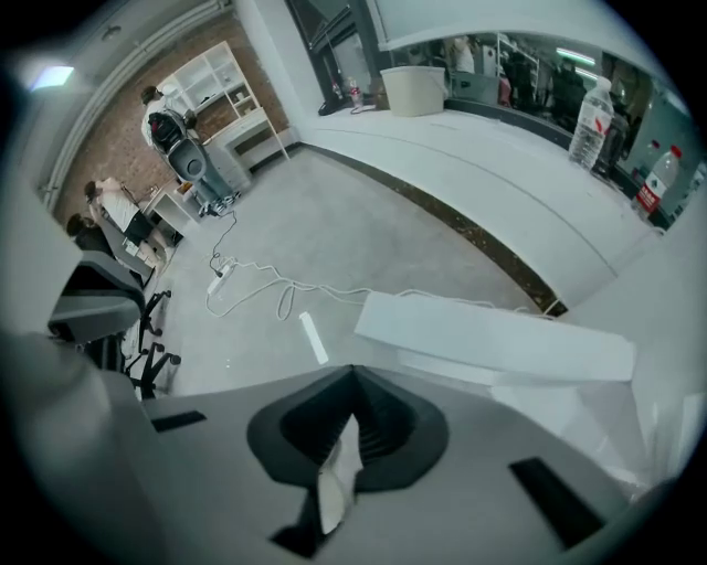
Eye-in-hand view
Given the spot at (386, 255) and the spot at (339, 167), the farther one from the lens is the spot at (339, 167).
The real-world distance between the spot at (386, 255) and the spot at (352, 433) is approximately 603 millimeters.
The additional distance from the camera to the spot at (329, 180), beyond the spot at (264, 308), is 424 millimeters.
The camera sees the spot at (352, 433) at a depth of 376 millimeters.
The spot at (352, 304) appears at a camera distance of 568 millimeters.
The spot at (235, 167) lies at roughly 1483 millimeters from the camera.
